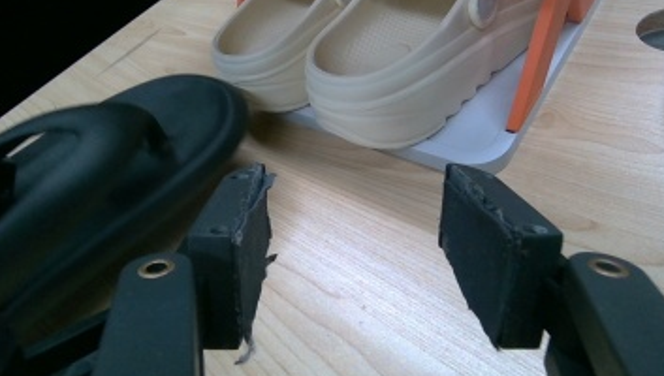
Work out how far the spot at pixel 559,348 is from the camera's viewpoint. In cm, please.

Looks like 7.3 cm.

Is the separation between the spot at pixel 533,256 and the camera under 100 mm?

yes

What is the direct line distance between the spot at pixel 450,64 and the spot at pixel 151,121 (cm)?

Roughly 16.8 cm in a straight line.

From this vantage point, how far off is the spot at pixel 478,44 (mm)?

It's about 231 mm away.

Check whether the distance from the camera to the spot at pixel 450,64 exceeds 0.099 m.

yes

